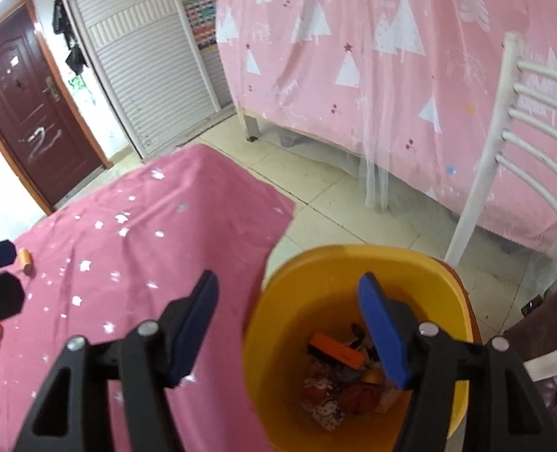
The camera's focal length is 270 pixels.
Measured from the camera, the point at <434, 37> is 20 inches away.
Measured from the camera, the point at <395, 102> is 30 inches away.
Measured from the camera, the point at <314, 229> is 44 inches away.
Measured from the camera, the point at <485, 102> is 21 inches away.
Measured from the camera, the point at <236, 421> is 4 inches away.
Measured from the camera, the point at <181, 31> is 57 inches away.
